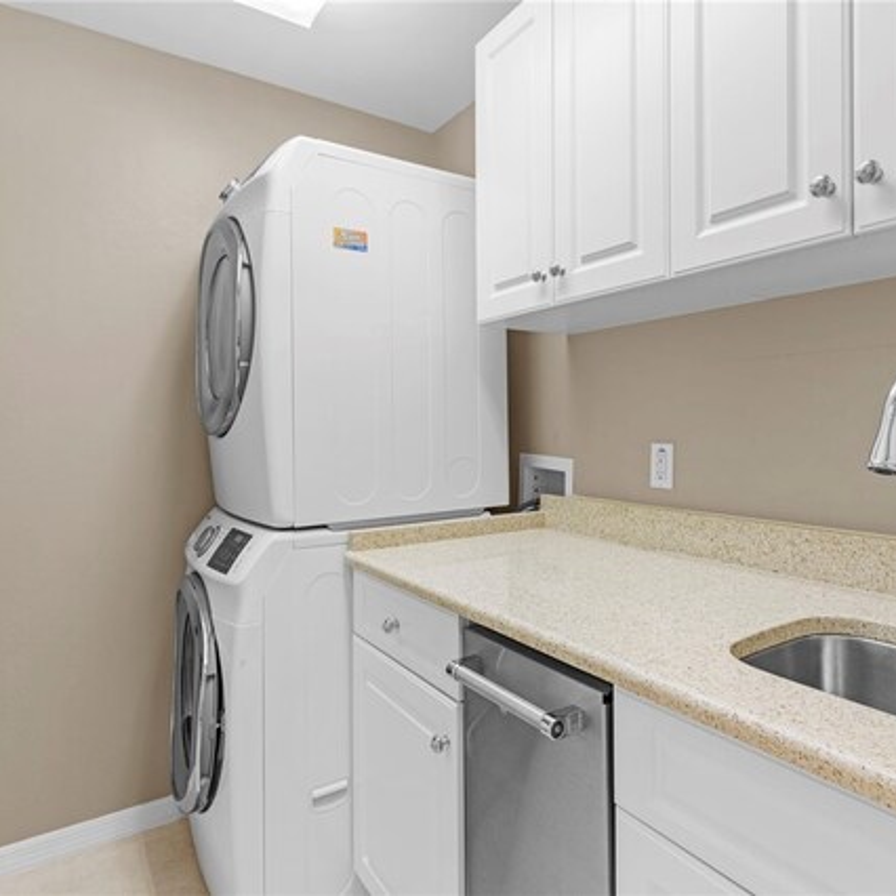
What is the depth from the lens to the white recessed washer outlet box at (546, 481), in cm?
217.3
